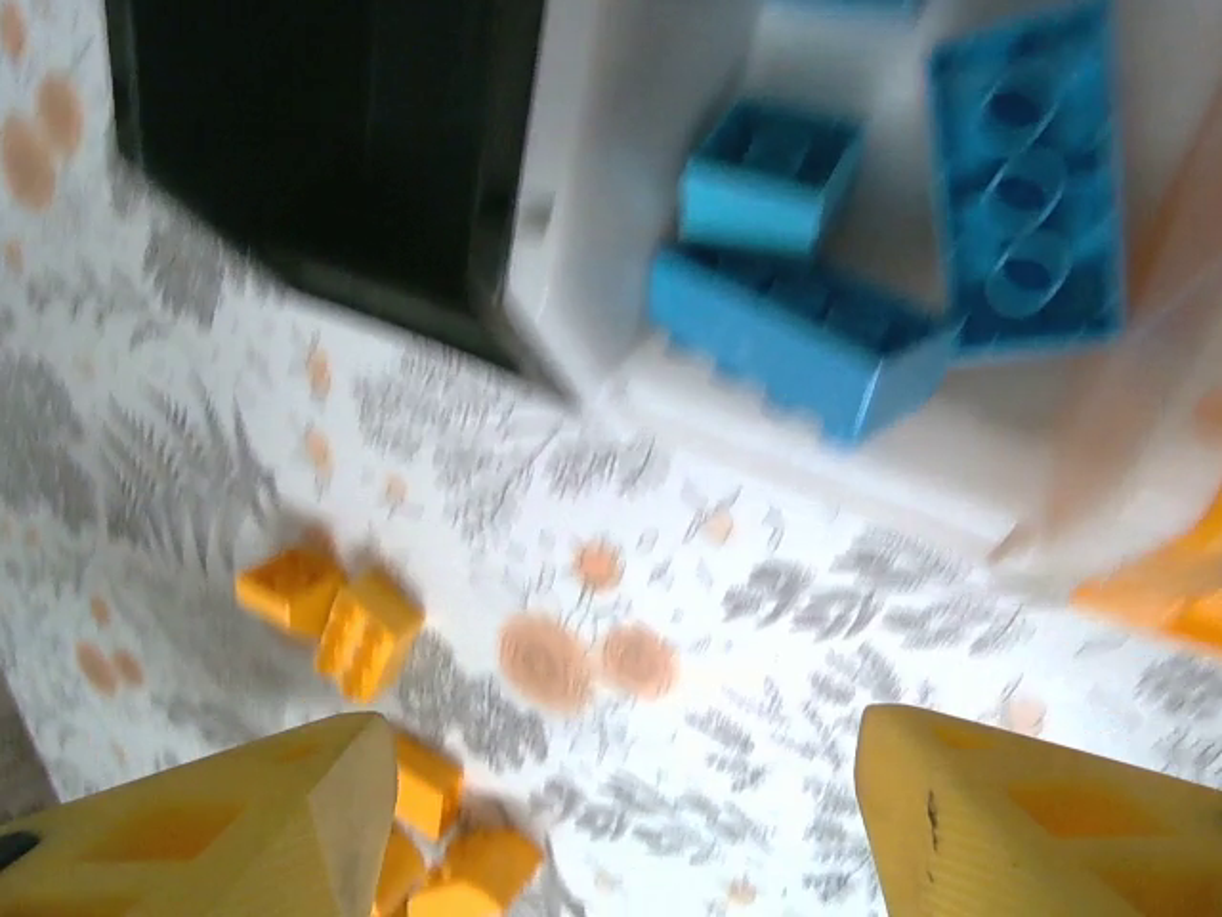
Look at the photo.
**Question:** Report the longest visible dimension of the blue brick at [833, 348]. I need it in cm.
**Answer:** Roughly 6.7 centimeters.

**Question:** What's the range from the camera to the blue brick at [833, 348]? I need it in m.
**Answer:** Looks like 0.145 meters.

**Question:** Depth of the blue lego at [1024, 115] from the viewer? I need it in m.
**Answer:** The blue lego at [1024, 115] sits about 0.142 meters away.

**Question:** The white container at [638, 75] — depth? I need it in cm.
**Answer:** About 14.7 centimeters from the camera.

